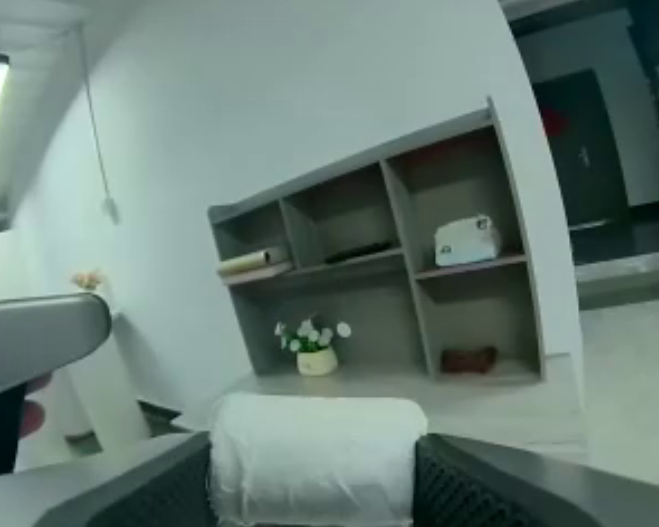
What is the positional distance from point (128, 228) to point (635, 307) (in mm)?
3426

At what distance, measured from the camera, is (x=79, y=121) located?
5.586 feet

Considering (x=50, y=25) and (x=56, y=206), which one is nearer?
(x=50, y=25)

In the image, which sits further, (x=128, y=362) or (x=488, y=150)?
(x=128, y=362)

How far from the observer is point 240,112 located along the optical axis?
3.406ft

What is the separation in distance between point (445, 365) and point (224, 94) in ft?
3.552

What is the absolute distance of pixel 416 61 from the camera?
28.79 inches

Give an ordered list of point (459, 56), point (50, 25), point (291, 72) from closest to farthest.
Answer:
1. point (459, 56)
2. point (291, 72)
3. point (50, 25)

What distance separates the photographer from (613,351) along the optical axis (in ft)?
5.467

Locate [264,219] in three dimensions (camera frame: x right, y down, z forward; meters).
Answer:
(-0.202, -0.136, 1.037)

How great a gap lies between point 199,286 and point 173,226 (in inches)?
11.33

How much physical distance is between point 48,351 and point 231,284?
928 millimetres

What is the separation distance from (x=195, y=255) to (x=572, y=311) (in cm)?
127.7

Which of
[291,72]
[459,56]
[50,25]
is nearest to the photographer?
[459,56]

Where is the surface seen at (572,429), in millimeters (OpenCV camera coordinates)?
(395, 269, 443)

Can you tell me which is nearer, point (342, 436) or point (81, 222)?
point (342, 436)

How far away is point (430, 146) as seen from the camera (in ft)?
2.212

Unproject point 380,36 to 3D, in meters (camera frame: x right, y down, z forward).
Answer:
(0.130, -0.575, 0.759)

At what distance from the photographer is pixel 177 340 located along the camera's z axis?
1.531 meters

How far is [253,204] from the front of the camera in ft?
3.311

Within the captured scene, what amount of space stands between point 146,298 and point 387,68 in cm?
153.0

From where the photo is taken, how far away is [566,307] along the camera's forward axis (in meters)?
0.673

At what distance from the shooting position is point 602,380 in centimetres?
146.4
